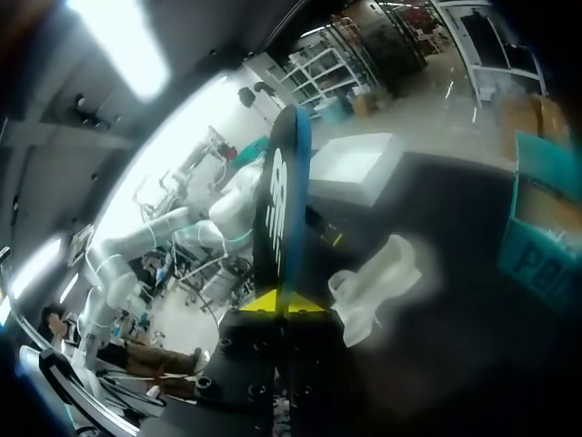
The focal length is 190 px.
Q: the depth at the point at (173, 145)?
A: 3.59 m
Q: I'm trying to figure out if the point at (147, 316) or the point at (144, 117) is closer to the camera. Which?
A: the point at (144, 117)
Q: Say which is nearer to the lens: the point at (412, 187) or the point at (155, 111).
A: the point at (412, 187)
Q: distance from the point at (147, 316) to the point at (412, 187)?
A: 5.78 m
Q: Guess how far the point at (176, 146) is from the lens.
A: 3.63 m
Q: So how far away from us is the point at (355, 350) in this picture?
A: 0.32 m
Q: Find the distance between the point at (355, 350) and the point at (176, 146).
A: 4.63 m
